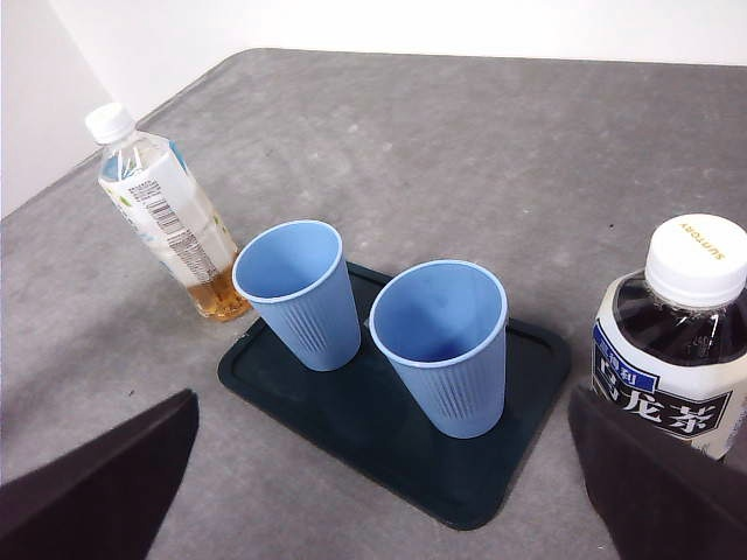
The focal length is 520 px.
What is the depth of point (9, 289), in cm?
64.7
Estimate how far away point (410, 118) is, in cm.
68.3
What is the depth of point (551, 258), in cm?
46.0
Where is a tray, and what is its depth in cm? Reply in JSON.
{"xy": [354, 411], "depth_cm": 40.3}
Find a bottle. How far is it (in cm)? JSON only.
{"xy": [146, 180], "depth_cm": 39.0}
